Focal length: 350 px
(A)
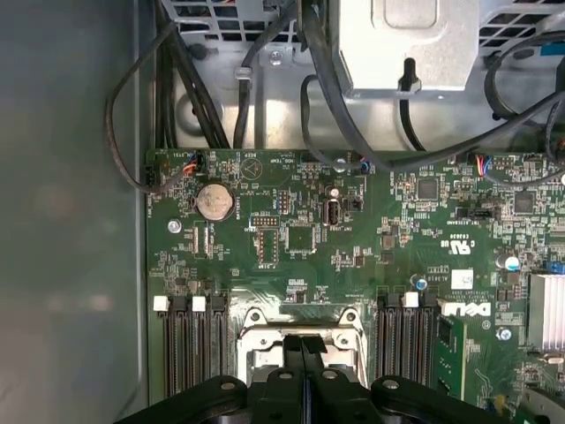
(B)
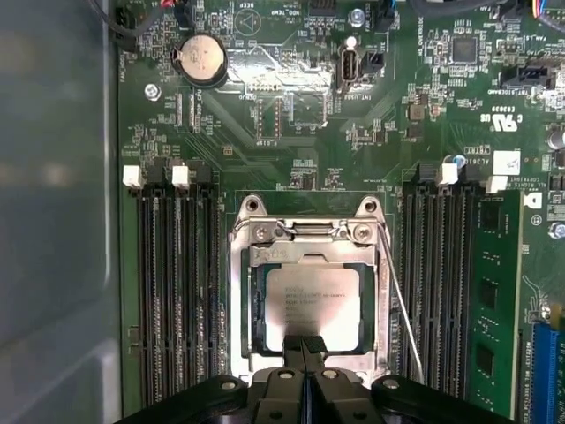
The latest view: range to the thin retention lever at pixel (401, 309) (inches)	6.6
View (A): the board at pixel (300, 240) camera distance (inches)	8.1
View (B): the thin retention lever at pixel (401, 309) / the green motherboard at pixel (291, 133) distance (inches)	3.9
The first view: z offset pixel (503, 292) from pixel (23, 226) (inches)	4.0
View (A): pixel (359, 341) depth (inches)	8.0
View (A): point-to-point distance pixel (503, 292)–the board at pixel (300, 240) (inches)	5.0
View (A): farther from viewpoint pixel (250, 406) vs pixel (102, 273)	pixel (102, 273)
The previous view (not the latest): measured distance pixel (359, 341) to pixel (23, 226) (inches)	6.8
